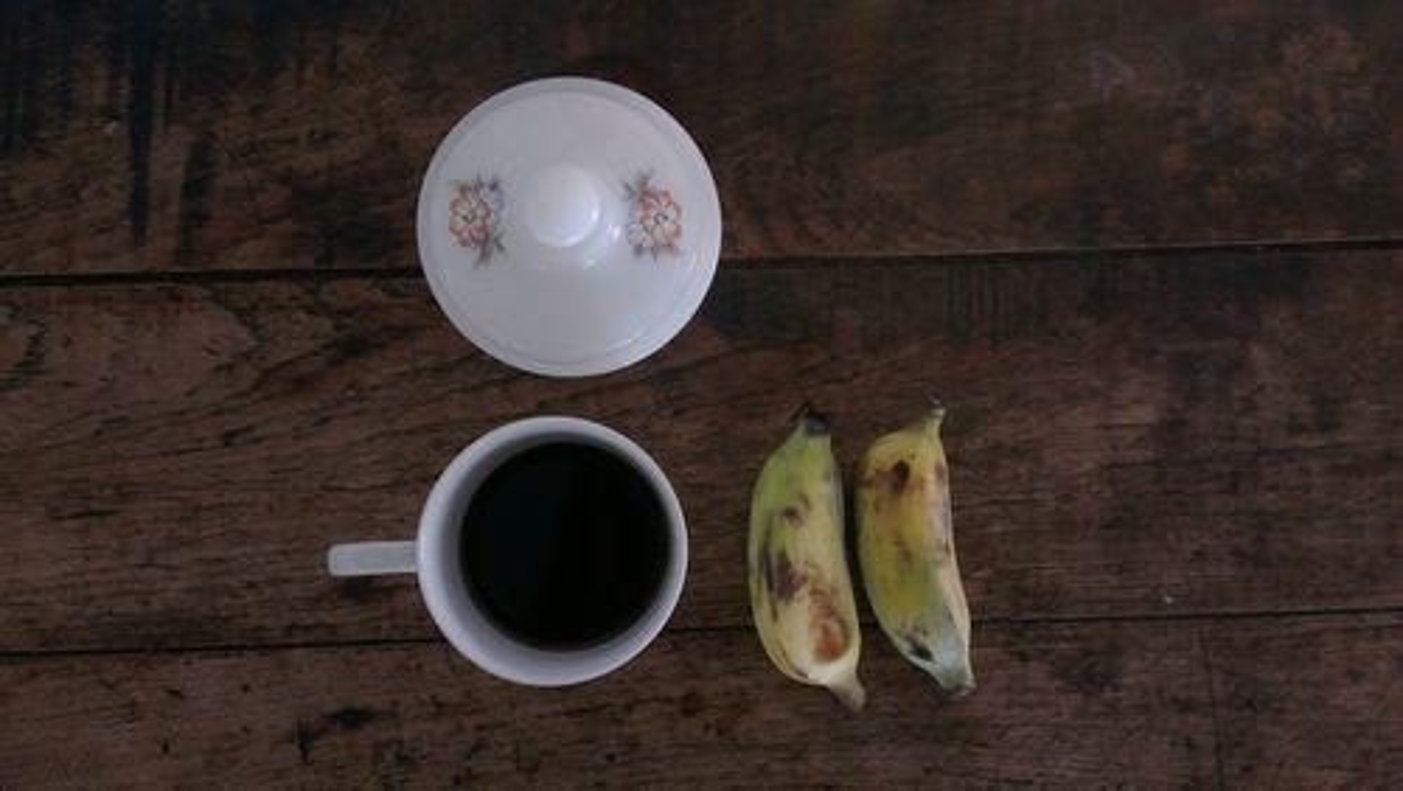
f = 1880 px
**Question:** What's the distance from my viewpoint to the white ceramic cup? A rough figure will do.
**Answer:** 57cm

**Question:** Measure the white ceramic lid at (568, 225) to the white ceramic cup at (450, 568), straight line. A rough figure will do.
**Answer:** 11cm

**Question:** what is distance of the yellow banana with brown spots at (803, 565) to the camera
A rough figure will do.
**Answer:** 58cm

